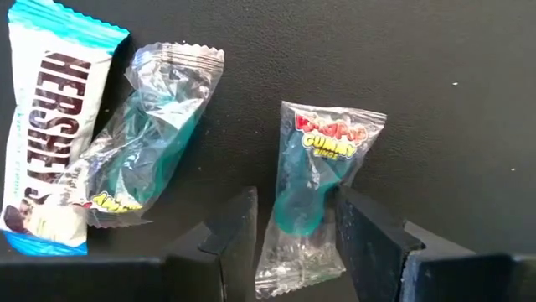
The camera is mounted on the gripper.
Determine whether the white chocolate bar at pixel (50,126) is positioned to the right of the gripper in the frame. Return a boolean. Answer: False
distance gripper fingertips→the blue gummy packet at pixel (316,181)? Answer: 1.5 centimeters.
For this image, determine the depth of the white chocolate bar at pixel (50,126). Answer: 8.7 centimeters.
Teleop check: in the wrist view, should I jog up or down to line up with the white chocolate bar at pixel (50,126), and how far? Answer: 3.3 centimeters up.
